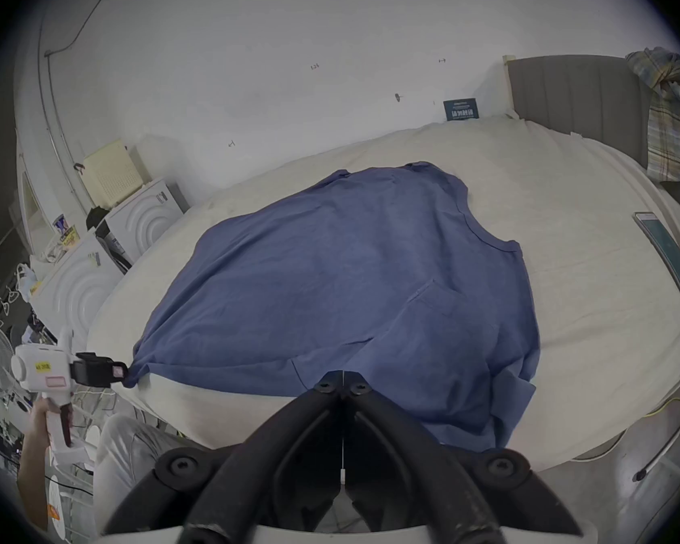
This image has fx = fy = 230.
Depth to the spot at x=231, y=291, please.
About 13.4 in.
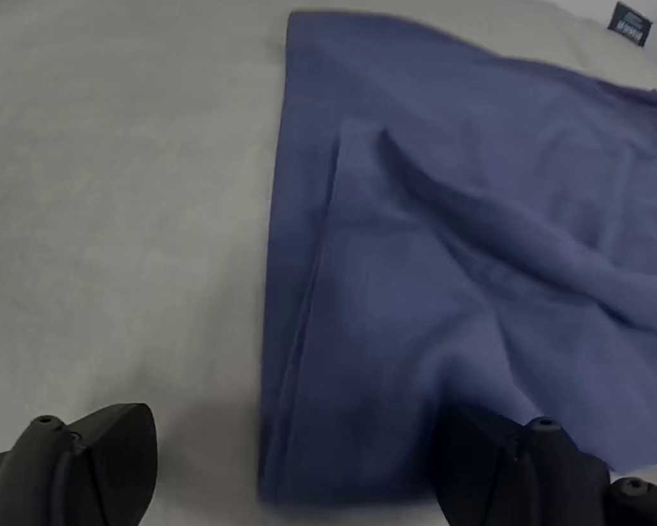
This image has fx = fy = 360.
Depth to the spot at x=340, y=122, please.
About 7.8 in.
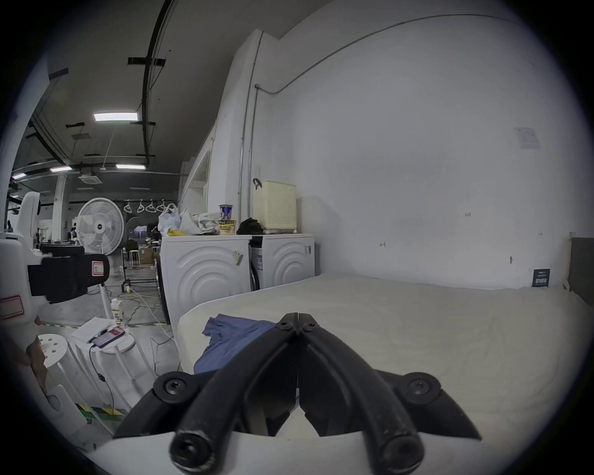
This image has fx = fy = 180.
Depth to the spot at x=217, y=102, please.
About 140.3 in.
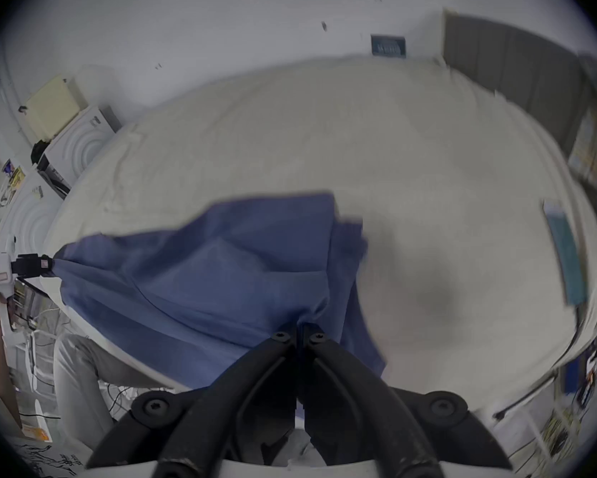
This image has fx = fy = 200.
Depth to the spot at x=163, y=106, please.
About 31.4 in.
